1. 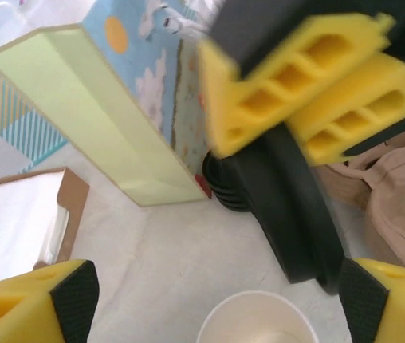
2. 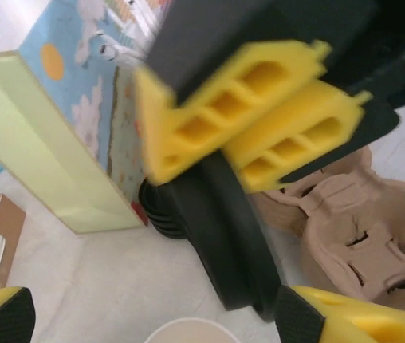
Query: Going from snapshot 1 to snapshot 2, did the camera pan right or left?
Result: right
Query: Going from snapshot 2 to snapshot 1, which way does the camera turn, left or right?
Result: left
